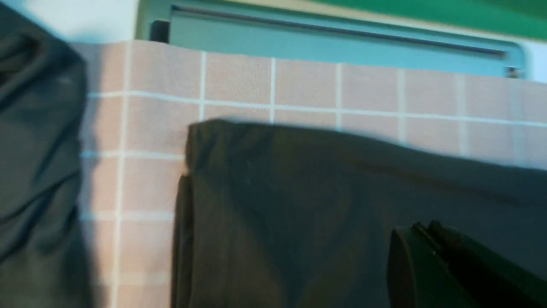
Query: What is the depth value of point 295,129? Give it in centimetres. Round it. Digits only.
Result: 27
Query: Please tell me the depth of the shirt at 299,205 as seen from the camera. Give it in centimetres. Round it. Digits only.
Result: 26
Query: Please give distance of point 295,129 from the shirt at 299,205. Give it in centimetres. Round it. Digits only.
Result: 5
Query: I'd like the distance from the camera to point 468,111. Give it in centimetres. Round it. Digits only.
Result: 30
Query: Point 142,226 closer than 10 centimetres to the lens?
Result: no
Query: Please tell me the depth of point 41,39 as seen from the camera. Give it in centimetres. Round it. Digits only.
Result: 23
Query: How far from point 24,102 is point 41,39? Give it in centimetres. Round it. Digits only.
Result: 4
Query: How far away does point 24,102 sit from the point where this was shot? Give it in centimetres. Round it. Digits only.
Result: 23
